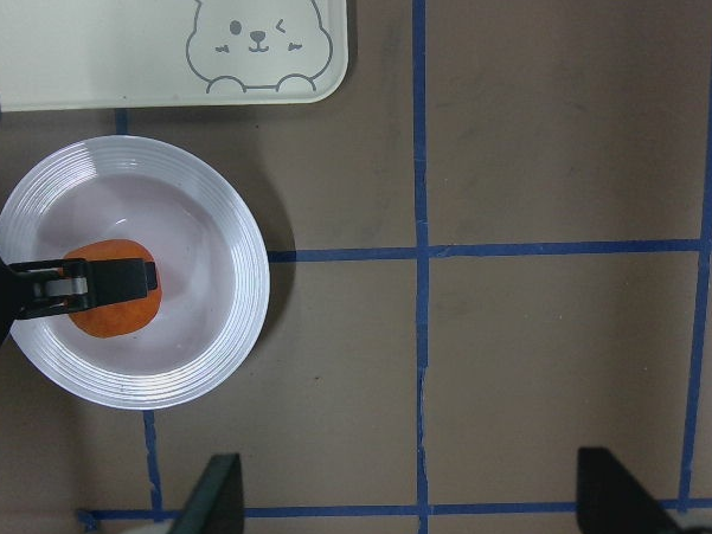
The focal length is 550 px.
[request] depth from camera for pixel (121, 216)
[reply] Roughly 455 mm from the viewpoint.
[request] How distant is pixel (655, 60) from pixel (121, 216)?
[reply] Straight line: 446 mm.
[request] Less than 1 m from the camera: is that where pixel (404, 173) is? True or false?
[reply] True
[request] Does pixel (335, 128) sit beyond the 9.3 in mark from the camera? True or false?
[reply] True
